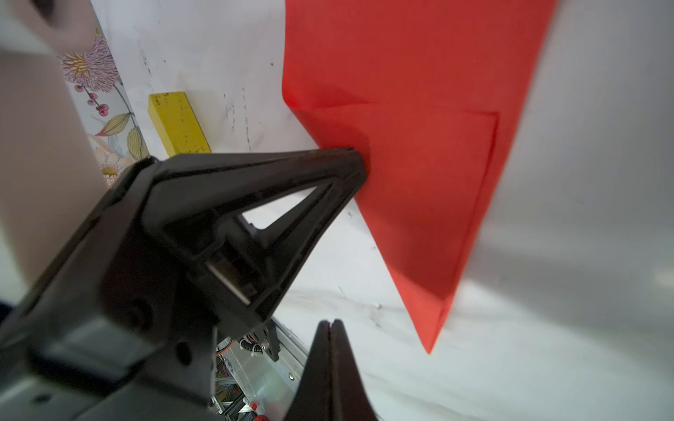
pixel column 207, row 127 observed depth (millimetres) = 217
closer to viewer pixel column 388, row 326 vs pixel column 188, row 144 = pixel column 388, row 326
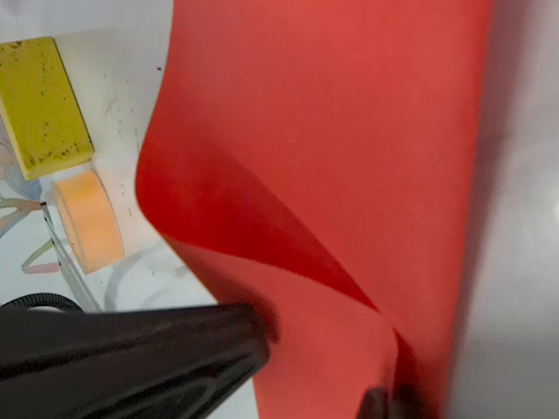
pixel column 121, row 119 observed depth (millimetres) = 211
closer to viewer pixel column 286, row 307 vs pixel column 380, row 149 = pixel column 380, row 149
